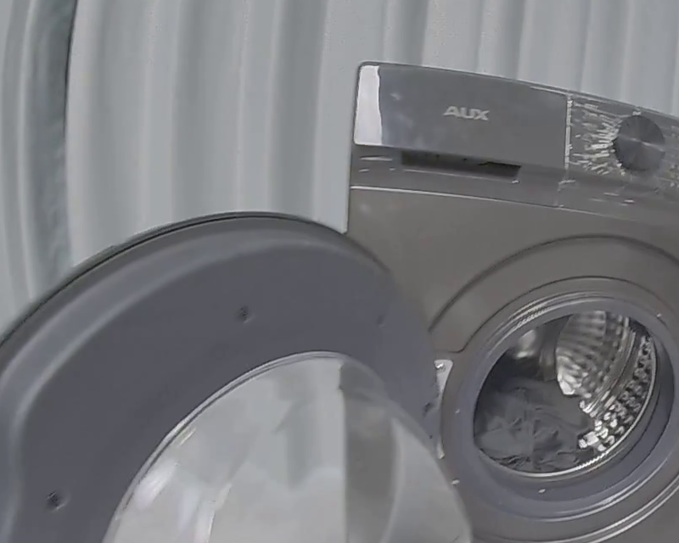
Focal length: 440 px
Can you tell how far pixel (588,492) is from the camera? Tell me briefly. The camera is 50.4 centimetres from pixel (588,492).
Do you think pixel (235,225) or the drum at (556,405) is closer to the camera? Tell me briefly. Looks like pixel (235,225).
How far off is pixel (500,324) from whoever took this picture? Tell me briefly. It's 46.1 centimetres away.
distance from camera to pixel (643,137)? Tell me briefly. I'd estimate 38.1 centimetres.
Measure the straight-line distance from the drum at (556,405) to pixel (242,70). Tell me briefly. My estimate is 86.2 centimetres.
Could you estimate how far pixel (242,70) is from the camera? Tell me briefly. I'd estimate 87.2 centimetres.
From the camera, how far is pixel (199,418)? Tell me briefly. It's about 22.1 centimetres away.
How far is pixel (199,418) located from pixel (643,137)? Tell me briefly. Best guess: 46.7 centimetres.
